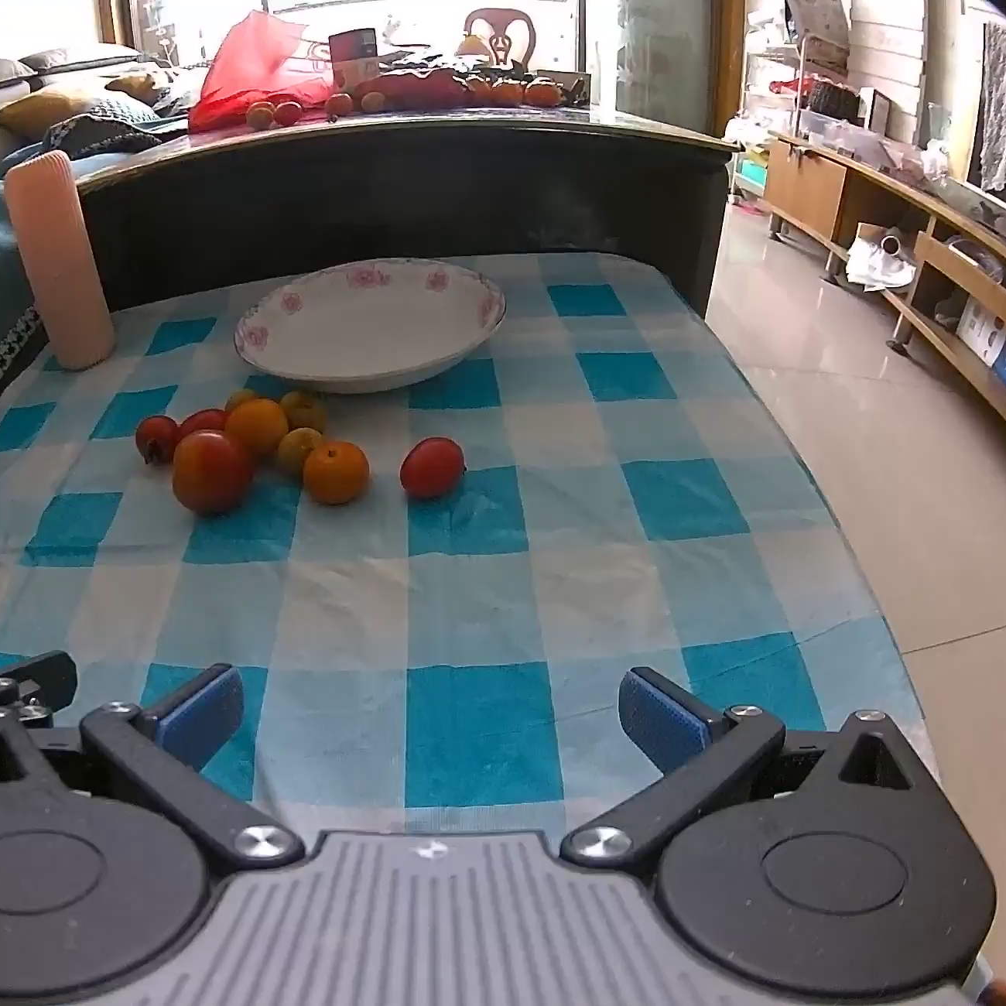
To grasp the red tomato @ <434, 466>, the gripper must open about 31 mm.
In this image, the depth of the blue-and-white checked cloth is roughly 222 mm.
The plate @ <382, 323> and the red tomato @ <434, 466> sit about 179 mm from each other.
